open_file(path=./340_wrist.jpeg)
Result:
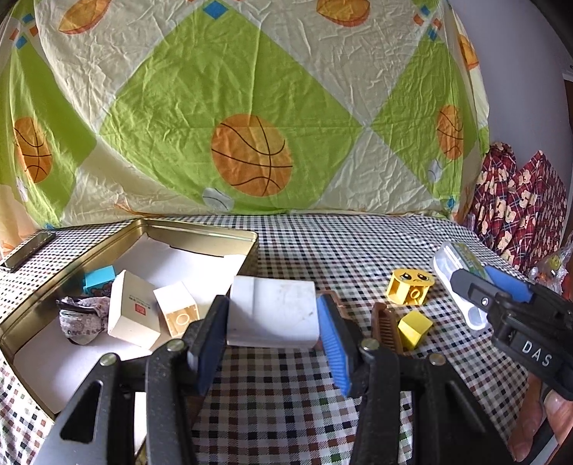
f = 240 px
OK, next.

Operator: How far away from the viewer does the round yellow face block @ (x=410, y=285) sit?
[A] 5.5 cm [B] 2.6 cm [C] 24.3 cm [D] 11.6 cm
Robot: [C]
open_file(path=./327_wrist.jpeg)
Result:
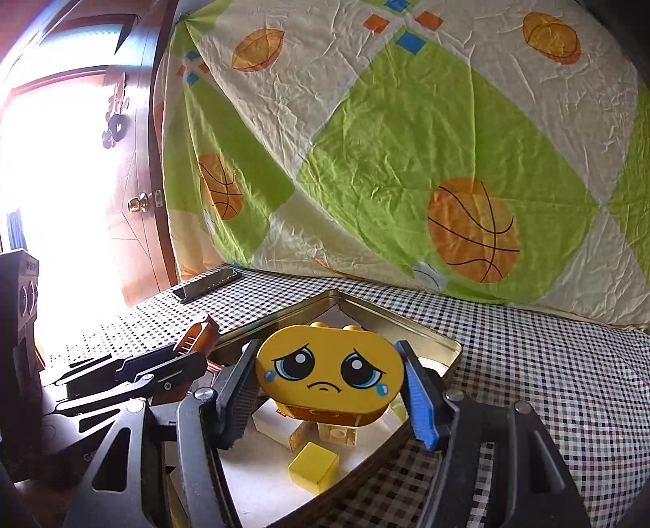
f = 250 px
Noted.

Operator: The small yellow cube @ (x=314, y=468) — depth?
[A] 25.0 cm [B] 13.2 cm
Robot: [B]
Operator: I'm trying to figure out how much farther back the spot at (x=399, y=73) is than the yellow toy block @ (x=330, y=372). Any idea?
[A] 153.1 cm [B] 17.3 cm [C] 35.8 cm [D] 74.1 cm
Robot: [B]
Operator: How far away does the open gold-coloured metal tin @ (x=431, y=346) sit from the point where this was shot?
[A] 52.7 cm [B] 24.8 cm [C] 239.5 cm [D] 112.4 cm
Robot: [B]
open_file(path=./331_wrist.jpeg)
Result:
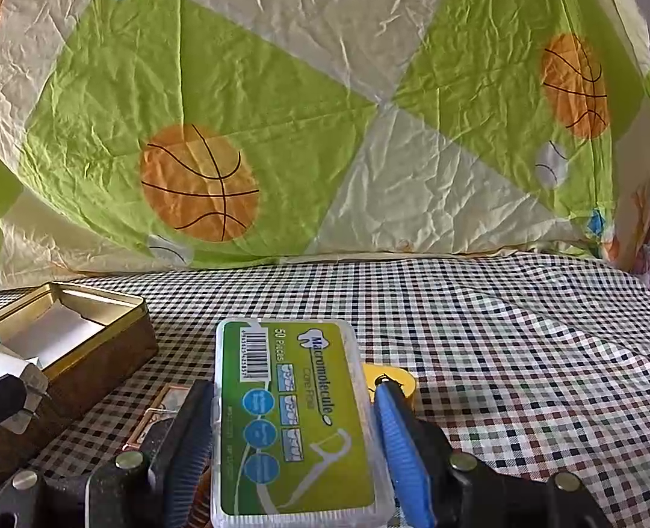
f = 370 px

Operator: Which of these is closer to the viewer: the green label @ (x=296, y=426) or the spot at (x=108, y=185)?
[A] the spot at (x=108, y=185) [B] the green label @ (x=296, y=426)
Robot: [B]
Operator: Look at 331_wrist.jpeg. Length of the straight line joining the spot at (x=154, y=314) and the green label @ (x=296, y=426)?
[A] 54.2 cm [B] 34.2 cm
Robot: [B]
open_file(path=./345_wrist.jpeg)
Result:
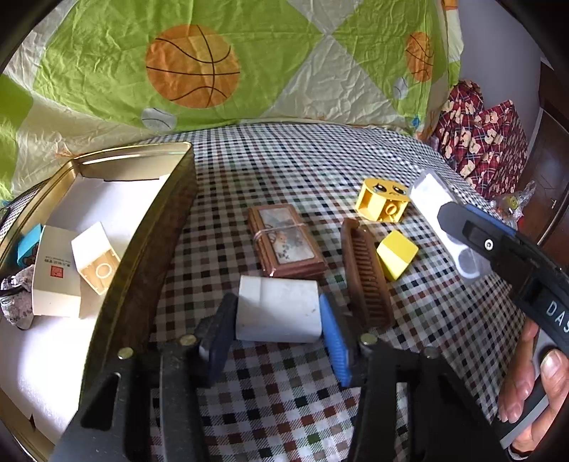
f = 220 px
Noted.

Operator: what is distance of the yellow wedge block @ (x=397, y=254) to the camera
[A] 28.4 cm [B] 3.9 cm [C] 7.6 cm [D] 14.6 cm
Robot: [D]
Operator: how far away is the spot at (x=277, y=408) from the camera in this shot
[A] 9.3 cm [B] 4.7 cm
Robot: [A]
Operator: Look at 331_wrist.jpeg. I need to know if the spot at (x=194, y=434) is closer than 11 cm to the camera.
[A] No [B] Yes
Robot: [B]
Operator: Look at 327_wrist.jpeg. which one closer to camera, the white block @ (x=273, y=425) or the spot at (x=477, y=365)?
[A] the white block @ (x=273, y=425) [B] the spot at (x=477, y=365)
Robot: [A]
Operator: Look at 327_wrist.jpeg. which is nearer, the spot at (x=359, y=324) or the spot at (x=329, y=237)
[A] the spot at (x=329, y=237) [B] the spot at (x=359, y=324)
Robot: [B]
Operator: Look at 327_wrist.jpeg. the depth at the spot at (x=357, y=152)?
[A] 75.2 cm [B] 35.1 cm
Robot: [B]
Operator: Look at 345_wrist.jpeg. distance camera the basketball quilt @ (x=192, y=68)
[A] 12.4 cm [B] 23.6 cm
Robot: [B]
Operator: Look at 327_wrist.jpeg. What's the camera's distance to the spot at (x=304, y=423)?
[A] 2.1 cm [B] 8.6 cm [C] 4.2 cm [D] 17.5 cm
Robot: [D]
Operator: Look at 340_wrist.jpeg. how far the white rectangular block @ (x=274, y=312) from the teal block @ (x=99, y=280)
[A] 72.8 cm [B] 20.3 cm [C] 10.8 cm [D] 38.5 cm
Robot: [B]
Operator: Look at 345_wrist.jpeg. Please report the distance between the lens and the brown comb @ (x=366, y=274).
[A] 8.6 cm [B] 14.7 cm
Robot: [B]
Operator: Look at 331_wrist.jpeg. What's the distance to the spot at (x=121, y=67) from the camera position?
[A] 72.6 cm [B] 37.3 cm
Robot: [B]
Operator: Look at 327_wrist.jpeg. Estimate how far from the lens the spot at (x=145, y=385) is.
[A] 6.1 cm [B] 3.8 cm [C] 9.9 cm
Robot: [C]
